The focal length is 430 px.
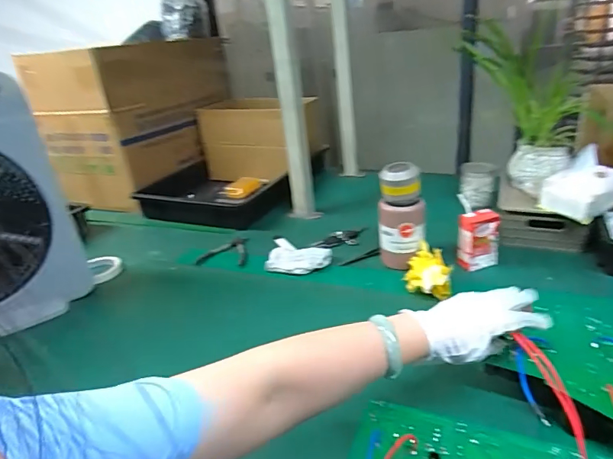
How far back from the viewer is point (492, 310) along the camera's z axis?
49.6cm

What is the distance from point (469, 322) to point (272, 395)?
0.245m

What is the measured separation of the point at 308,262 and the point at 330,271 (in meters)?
0.046

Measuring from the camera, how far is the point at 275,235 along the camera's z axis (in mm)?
1014

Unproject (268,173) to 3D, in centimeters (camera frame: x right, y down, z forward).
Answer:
(-11.3, -16.9, 129.7)

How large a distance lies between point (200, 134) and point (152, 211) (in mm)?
278

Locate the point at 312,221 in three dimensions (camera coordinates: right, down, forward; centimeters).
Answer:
(1.7, -2.0, 107.7)

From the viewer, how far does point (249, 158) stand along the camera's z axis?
4.267 feet

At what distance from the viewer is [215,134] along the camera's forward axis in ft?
4.250

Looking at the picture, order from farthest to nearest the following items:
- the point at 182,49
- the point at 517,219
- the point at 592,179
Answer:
the point at 182,49
the point at 517,219
the point at 592,179

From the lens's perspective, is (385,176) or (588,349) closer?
(588,349)

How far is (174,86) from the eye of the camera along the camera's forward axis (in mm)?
1203

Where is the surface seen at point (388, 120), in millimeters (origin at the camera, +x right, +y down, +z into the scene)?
(396, -525, 2037)

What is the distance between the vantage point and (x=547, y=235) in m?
0.825

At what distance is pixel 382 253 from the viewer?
0.884 meters

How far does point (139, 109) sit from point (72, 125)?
0.157 m

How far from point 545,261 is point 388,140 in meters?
1.327

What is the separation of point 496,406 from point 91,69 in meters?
1.085

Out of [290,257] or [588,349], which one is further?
[290,257]

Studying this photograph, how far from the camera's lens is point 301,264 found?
85.8cm

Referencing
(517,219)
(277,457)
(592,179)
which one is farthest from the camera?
(517,219)

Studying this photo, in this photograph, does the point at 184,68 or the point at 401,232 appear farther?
the point at 184,68

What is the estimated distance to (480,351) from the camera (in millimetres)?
467
